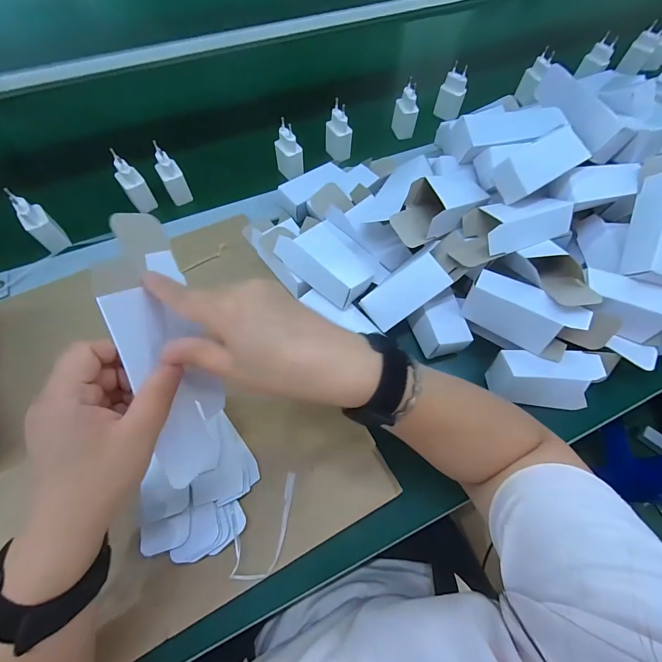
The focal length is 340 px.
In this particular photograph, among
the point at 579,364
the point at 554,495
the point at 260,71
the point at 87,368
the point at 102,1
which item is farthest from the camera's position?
the point at 102,1

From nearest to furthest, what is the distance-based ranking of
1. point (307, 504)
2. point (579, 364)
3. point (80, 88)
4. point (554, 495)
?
point (554, 495), point (307, 504), point (579, 364), point (80, 88)

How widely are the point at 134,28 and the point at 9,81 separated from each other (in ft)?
1.94

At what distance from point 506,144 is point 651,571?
377mm

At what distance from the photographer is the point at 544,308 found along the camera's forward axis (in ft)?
1.06

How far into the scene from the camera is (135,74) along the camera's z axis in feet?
1.94

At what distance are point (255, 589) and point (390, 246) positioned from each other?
362mm

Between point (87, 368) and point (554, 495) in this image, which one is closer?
point (87, 368)

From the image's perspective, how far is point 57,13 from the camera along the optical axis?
2.814 feet

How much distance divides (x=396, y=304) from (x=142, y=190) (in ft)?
1.25

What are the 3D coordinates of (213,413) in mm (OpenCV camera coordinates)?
(-90, 63, 258)

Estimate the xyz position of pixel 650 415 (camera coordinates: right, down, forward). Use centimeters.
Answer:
(100.0, 26.6, 105.1)

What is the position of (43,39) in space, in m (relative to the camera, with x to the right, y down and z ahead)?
(-0.742, -0.752, 0.866)

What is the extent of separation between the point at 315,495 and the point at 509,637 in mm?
180

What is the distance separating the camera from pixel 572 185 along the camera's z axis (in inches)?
14.22

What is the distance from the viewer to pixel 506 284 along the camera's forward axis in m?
0.34

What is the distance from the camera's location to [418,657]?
181 millimetres

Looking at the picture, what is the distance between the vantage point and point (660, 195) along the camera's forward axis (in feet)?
1.11

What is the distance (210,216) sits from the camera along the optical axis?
460 millimetres

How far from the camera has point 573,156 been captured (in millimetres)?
350

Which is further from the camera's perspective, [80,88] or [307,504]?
[80,88]

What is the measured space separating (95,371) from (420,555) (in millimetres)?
414
